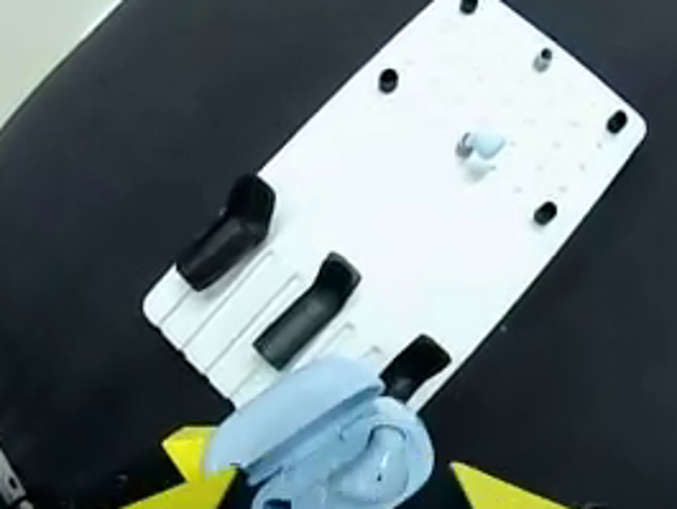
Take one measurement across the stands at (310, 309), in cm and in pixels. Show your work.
Real span ~ 6.7 cm
Endpoints: (265, 361), (352, 263)
Apparent span = sqrt((352 - 265)**2 + (361 - 263)**2) = 131 px
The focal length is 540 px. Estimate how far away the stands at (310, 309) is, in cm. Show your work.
Depth = focal length * real span / apparent span = 540 * 6.7 / 131 = 27.6 cm
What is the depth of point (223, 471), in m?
0.115
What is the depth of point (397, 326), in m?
0.296
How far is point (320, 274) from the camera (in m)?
0.276
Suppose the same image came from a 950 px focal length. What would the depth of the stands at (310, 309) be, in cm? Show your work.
Depth = focal length * real span / apparent span = 950 * 6.7 / 131 = 48.6 cm
